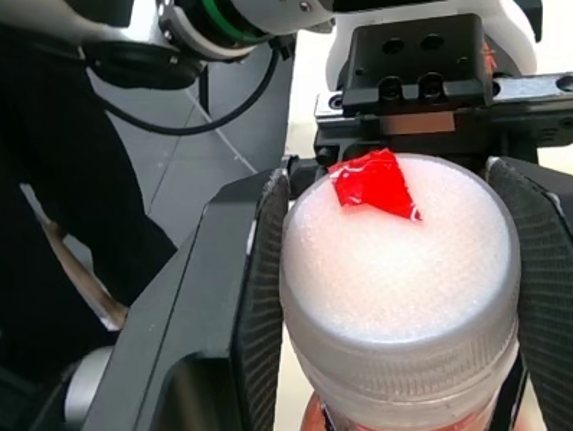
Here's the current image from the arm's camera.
Swinging the camera right or left: which one points it more at the white cap @ (400, 307)?

right

If this photo were rotated a quarter turn clockwise, which part would the white cap @ (400, 307) end up in, top or bottom?

bottom

